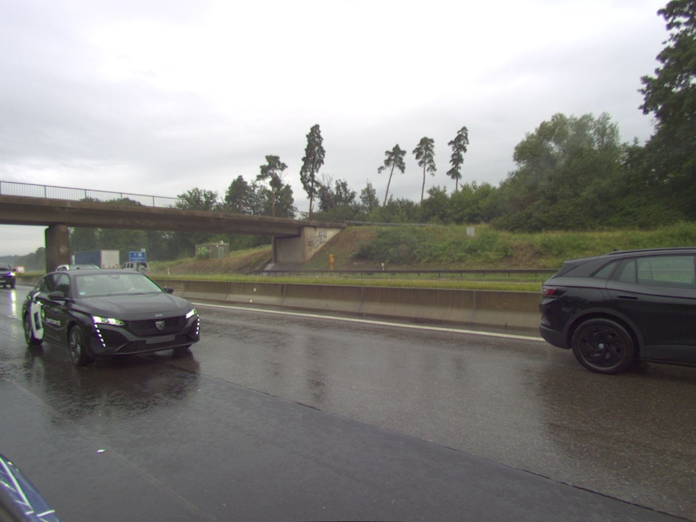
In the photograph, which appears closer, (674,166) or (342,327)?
(342,327)

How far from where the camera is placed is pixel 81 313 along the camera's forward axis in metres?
6.65

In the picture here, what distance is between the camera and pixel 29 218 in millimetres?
33094

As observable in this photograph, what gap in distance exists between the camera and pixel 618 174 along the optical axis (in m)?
40.9

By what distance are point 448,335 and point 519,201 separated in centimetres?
4105

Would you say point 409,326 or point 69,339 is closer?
point 69,339

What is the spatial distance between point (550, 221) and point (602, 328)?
4086cm

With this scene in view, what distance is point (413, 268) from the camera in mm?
42223

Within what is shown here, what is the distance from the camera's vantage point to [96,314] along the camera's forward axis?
6795 millimetres

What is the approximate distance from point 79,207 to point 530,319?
36859mm

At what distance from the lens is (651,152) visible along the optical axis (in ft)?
127

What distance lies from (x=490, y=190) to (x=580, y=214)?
1190 inches

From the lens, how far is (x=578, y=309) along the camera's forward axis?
5.77 m

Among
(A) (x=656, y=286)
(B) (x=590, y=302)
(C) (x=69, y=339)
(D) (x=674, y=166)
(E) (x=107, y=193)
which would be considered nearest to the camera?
(A) (x=656, y=286)

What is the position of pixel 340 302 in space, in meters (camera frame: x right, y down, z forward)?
(-0.22, 1.24, 13.14)

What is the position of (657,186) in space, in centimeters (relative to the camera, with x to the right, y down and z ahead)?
(2936, -682, 4071)

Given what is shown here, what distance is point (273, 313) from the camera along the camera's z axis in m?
13.0

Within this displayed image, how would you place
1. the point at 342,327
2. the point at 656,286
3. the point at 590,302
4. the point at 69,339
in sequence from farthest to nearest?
the point at 342,327
the point at 69,339
the point at 590,302
the point at 656,286

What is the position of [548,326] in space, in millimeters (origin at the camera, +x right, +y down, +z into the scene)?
(2785, 889, 5972)

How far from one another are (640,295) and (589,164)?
1640 inches

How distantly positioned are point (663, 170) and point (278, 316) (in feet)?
153

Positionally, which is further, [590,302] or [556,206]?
[556,206]

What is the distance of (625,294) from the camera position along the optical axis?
545 centimetres
